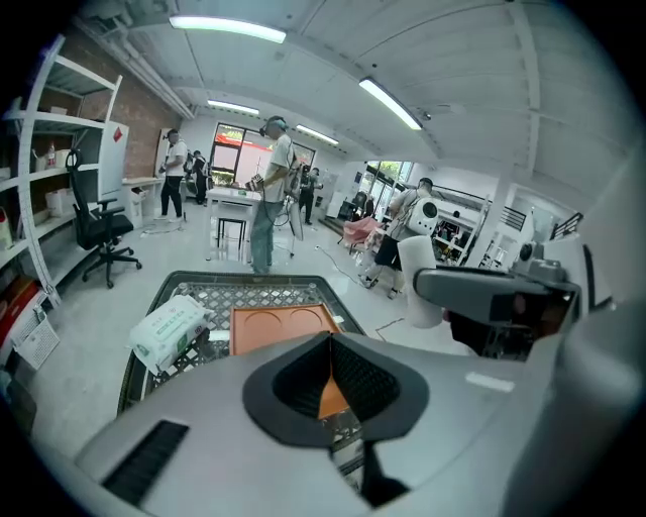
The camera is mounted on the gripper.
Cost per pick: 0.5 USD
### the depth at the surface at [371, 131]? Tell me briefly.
Somewhere near 2.90 metres.

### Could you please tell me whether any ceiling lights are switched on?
Yes, several ceiling lights are on.

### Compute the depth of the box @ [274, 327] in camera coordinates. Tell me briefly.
Maybe 0.31 metres.

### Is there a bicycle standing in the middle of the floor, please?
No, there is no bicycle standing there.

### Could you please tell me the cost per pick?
0.5 USD

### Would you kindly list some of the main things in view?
Gripper, black crate, orange tray, white-and-green package, shelves, office chair, table, people

